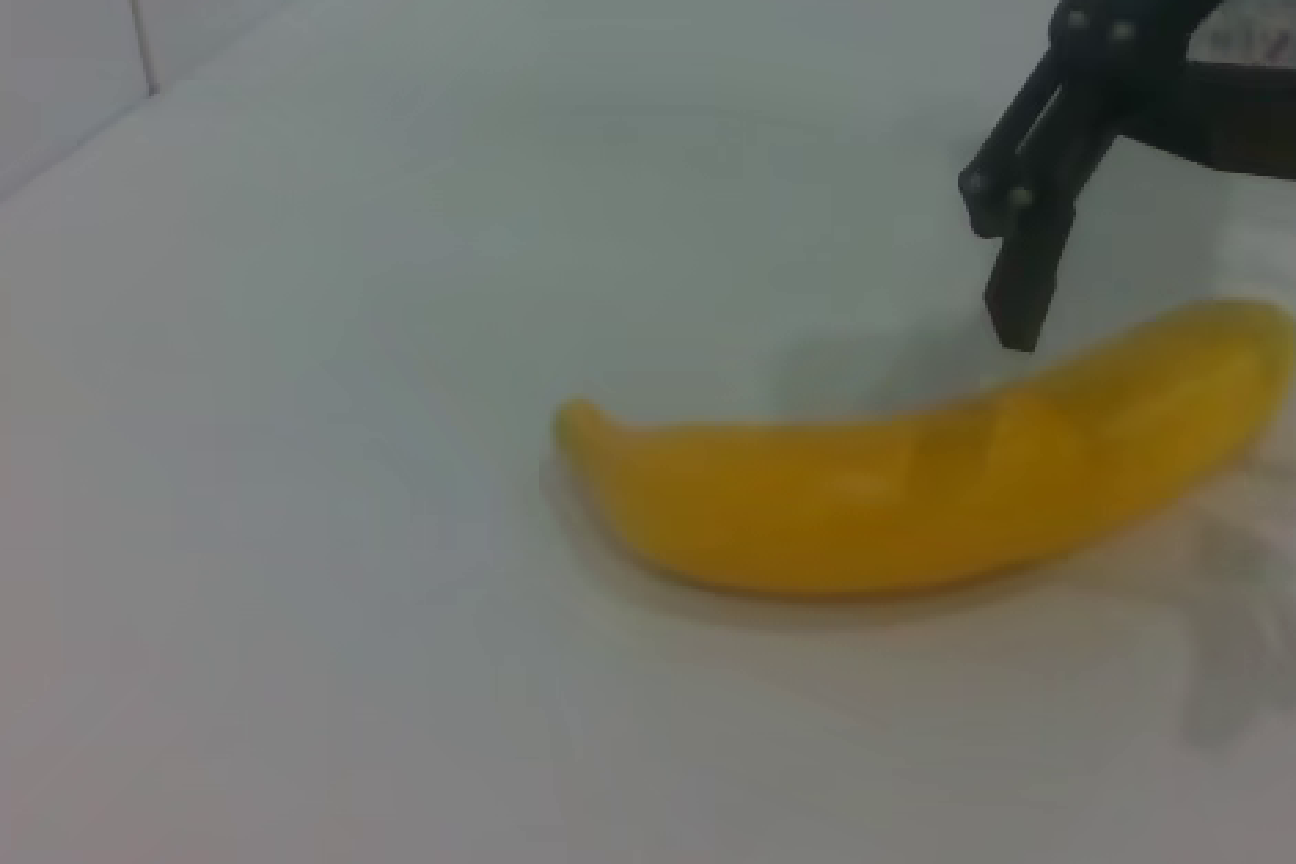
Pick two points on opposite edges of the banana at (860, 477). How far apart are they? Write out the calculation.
Physical size ~ 15.9 cm
Opposite edges: (605, 518), (1276, 413)
Size in pixels = sqrt((1276 - 605)**2 + (518 - 413)**2) = 679 px
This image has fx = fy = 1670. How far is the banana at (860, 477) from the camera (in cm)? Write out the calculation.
Depth = focal length * physical size / size in pixels = 1670 * 15.9 / 679 = 39.1 cm
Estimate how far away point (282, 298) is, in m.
0.51
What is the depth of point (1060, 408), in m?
0.37
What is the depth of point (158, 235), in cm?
54.7
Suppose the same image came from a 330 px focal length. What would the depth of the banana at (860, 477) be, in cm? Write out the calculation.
Depth = focal length * physical size / size in pixels = 330 * 15.9 / 679 = 7.7 cm
